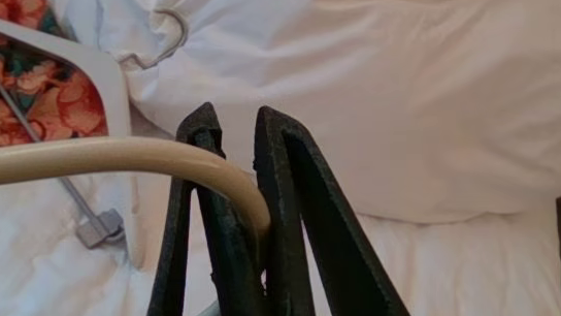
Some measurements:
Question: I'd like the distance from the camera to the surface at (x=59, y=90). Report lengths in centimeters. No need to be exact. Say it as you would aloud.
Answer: Eighty-one centimetres

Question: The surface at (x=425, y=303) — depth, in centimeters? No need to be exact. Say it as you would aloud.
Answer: Eighty-three centimetres

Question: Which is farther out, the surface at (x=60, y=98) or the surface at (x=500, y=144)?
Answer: The surface at (x=500, y=144)

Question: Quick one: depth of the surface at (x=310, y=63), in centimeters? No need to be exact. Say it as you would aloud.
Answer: Eighty-one centimetres

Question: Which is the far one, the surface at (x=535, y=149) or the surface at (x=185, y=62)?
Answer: The surface at (x=535, y=149)

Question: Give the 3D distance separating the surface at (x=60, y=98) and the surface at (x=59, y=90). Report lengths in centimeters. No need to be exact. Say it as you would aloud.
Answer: One centimetre

